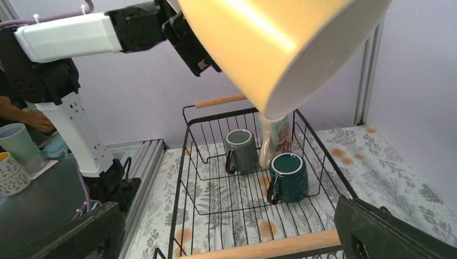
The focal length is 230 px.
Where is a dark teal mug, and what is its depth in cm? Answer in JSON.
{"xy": [289, 185], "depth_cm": 51.2}
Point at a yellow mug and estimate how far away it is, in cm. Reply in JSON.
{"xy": [279, 44], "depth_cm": 8.7}
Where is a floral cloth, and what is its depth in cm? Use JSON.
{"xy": [387, 185], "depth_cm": 55.8}
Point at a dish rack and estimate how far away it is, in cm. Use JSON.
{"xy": [226, 218], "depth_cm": 55.9}
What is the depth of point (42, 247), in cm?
6.0
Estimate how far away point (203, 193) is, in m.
0.639
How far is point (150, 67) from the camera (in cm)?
74.1
